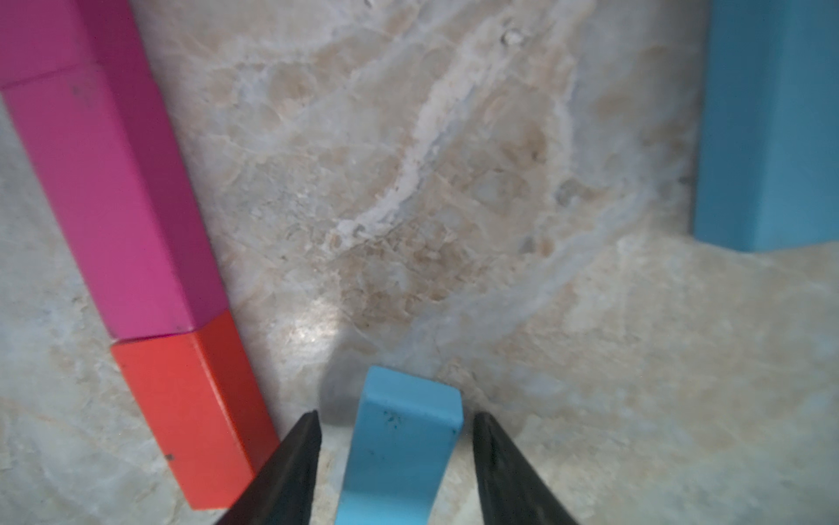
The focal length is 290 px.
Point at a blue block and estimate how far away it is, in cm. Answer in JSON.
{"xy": [409, 421], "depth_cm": 8.1}
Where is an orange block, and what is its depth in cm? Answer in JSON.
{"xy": [188, 374], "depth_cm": 8.4}
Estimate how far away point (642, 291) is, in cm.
8.0
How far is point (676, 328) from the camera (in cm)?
8.2
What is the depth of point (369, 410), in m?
0.080
